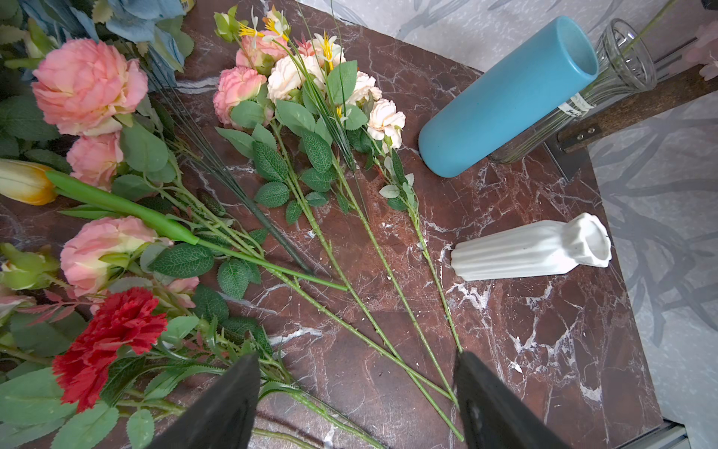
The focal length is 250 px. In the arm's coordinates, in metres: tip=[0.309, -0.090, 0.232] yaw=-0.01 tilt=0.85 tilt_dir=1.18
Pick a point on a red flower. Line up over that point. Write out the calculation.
Red flower: pixel (123, 323)
Where the gripper would land: (283, 326)
Gap right in the picture ≈ -0.117 m
Gap up in the picture ≈ 0.010 m
Picture right, in the arm's axes = (cos(yaw), sin(yaw)) = (cos(-0.01), sin(-0.01)) = (1.000, -0.010)
Picture up, in the arm's axes = (-sin(yaw), cos(yaw)) = (0.010, 1.000)
Move = gap right × picture right + gap up × picture up = -0.117 × (1.000, -0.010) + 0.010 × (0.010, 1.000) = (-0.117, 0.011) m
Goal = tip + move = (0.309, -0.090) + (-0.117, 0.011) = (0.192, -0.079) m
Distance to move = √((-0.117)² + 0.011²) = 0.118 m
Lined up before the move (within 0.02 m)? 0.118 ≥ 0.02, so no
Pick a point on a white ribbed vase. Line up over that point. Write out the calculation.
White ribbed vase: pixel (542, 248)
Where the gripper would land: (283, 326)
Gap right in the picture ≈ 0.254 m
Gap up in the picture ≈ 0.078 m
Picture right, in the arm's axes = (cos(yaw), sin(yaw)) = (cos(-0.01), sin(-0.01)) = (1.000, -0.010)
Picture up, in the arm's axes = (-sin(yaw), cos(yaw)) = (0.010, 1.000)
Move = gap right × picture right + gap up × picture up = 0.254 × (1.000, -0.010) + 0.078 × (0.010, 1.000) = (0.255, 0.075) m
Goal = tip + move = (0.309, -0.090) + (0.255, 0.075) = (0.564, -0.015) m
Distance to move = √(0.255² + 0.075²) = 0.266 m
Lined up before the move (within 0.02 m)? 0.266 ≥ 0.02, so no
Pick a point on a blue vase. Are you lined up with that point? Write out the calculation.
Blue vase: pixel (552, 66)
Where the gripper would land: (283, 326)
Gap right in the picture ≈ 0.218 m
Gap up in the picture ≈ 0.238 m
Picture right, in the arm's axes = (cos(yaw), sin(yaw)) = (cos(-0.01), sin(-0.01)) = (1.000, -0.010)
Picture up, in the arm's axes = (-sin(yaw), cos(yaw)) = (0.010, 1.000)
Move = gap right × picture right + gap up × picture up = 0.218 × (1.000, -0.010) + 0.238 × (0.010, 1.000) = (0.220, 0.236) m
Goal = tip + move = (0.309, -0.090) + (0.220, 0.236) = (0.529, 0.146) m
Distance to move = √(0.220² + 0.236²) = 0.323 m
Lined up (within 0.02 m)? 0.323 ≥ 0.02, so no
